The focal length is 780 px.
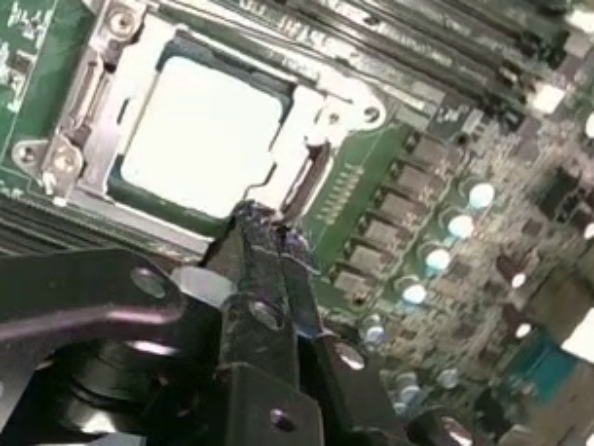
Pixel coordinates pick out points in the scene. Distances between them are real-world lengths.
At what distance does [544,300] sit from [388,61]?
4.19 inches

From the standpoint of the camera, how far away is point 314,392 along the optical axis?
11.7 cm

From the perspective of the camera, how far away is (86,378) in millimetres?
103

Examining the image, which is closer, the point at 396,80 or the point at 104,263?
the point at 104,263

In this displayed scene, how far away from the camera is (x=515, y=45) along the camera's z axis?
0.811ft

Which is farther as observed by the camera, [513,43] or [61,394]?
[513,43]

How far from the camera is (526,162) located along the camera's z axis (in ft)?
0.881

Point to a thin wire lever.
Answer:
(230, 26)

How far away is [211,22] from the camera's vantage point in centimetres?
23.0

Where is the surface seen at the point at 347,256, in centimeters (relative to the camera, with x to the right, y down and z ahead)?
(1.7, 1.2, 26.8)

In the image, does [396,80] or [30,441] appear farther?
[396,80]

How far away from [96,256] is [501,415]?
0.224m

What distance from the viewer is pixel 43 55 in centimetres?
22.9

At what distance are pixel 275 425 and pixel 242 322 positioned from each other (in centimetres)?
2.6

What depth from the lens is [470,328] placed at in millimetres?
294

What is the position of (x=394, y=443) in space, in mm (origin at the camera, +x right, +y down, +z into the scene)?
(12, 28, 99)

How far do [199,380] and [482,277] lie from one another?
0.192 meters

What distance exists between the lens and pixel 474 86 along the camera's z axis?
25.1 cm
